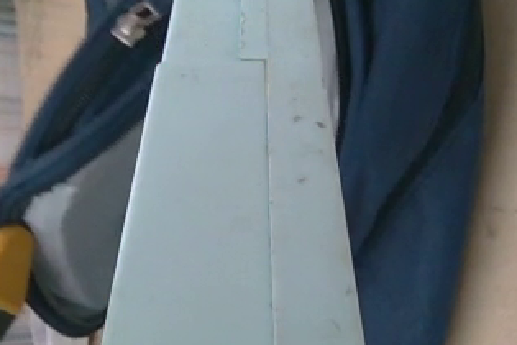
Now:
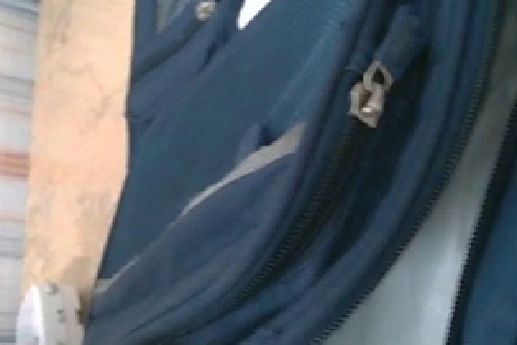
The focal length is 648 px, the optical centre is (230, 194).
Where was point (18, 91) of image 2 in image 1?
[8, 109]
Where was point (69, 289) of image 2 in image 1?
hidden
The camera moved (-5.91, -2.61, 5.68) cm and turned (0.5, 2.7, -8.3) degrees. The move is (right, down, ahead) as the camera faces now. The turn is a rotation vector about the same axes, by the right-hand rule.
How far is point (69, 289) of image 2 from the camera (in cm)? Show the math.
Same point in image 1: hidden, so can't triangulate
Estimated depth ≈ 60.2 cm
